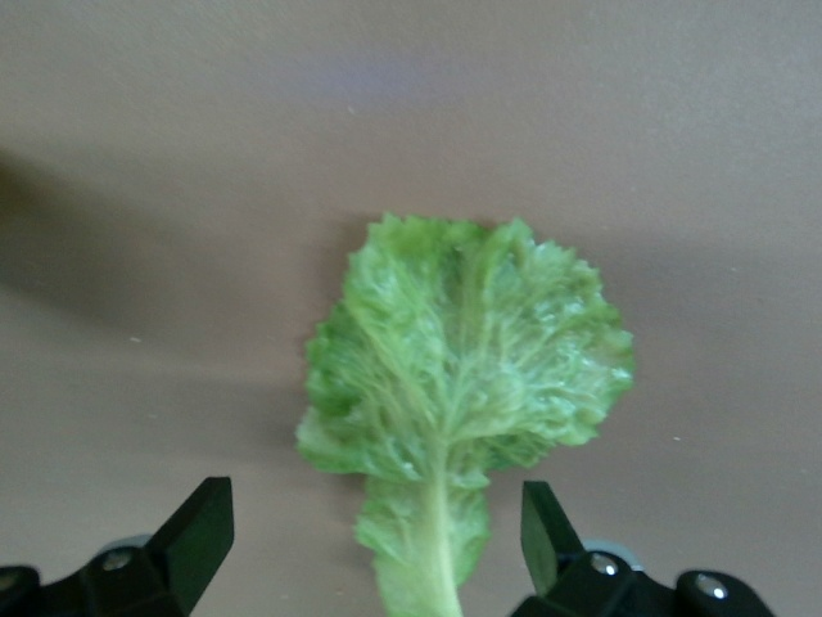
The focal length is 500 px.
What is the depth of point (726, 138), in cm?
16.8
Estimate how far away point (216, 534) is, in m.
0.14
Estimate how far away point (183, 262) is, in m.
0.18
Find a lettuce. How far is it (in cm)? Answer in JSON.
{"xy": [472, 350], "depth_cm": 16.7}
